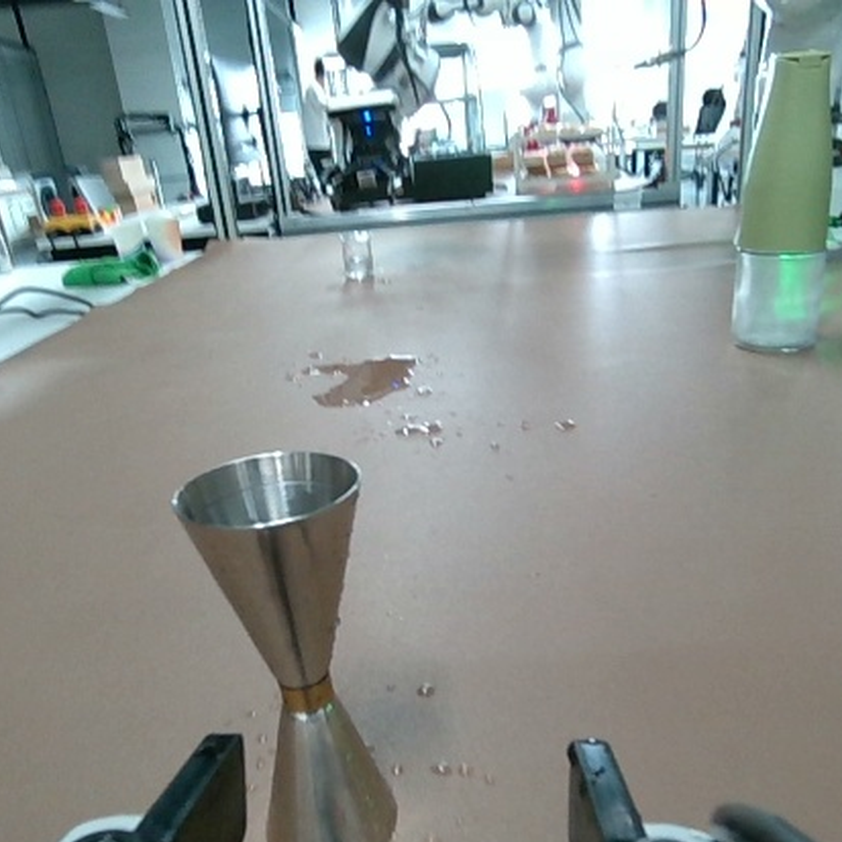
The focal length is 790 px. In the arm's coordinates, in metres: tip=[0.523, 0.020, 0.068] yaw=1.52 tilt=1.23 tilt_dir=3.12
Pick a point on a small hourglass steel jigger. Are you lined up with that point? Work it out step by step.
Small hourglass steel jigger: at (292, 665)
Going straight down, the gripper lands: below the picture
Offset right in the picture ≈ -0.035 m
Offset up in the picture ≈ 0.054 m
Picture right, in the arm's axes = (cos(yaw), sin(yaw)) = (cos(1.52), sin(1.52)) = (0.051, 0.999)
Picture up, in the arm's axes = (-sin(yaw), cos(yaw)) = (-0.999, 0.051)
Move = offset right · picture right + offset up · picture up = -0.035 · (0.051, 0.999) + 0.054 · (-0.999, 0.051) = (-0.056, -0.032) m
Goal = tip + move = (0.523, 0.020) + (-0.056, -0.032) = (0.467, -0.012) m
Length of the move = √((-0.056)² + (-0.032)²) = 0.064 m
Lined up (within 0.02 m)? 0.064 ≥ 0.02, so no
